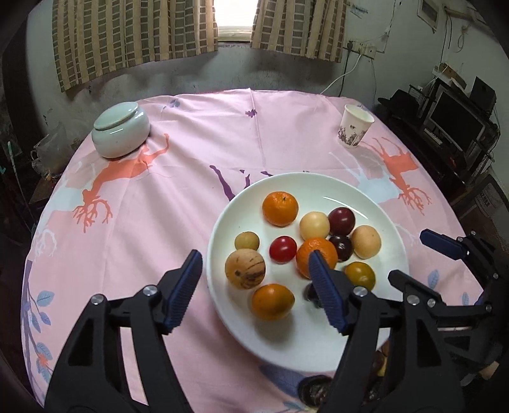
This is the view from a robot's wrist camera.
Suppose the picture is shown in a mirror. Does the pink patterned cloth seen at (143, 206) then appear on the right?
yes
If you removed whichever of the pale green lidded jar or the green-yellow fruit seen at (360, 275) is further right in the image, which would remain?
the pale green lidded jar
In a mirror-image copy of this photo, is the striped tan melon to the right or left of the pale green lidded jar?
left
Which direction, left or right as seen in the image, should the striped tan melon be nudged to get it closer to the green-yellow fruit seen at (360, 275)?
right
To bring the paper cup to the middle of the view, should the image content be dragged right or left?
left
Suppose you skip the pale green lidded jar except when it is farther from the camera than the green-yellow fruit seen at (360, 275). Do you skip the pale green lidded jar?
no
